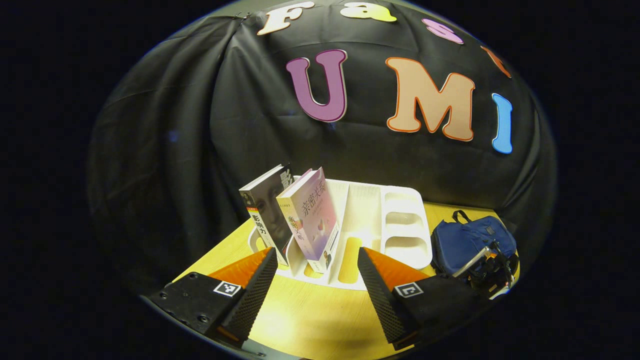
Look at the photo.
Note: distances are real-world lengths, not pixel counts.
**Calculate the distance from point (x=203, y=190) to point (x=403, y=149). Answer in a sentence.**
The estimated distance from point (x=403, y=149) to point (x=203, y=190) is 0.840 metres.

**I need to know if point (x=430, y=156) is closer than 1 metre to the camera. Write 1 for yes and 0 for no.**
1

**Looking at this photo, what's the depth of point (x=403, y=149)? Answer in a sentence.**
Point (x=403, y=149) appears at a camera distance of 0.488 metres.

**From where the camera sits, does point (x=342, y=114) lie nearer than point (x=201, y=256)? Write 1 for yes and 0 for no.**
1

**In this picture, how far from the camera is point (x=203, y=190)? Answer in a sentence.**
The range from the camera to point (x=203, y=190) is 0.589 metres.

**i need the depth for point (x=189, y=145)
Answer in a sentence.**
Point (x=189, y=145) has a depth from the camera of 0.470 metres.

**Work out how far point (x=260, y=75) is from the camera's viewpoint. Answer in a sentence.**
The image puts point (x=260, y=75) at a depth of 0.475 metres.

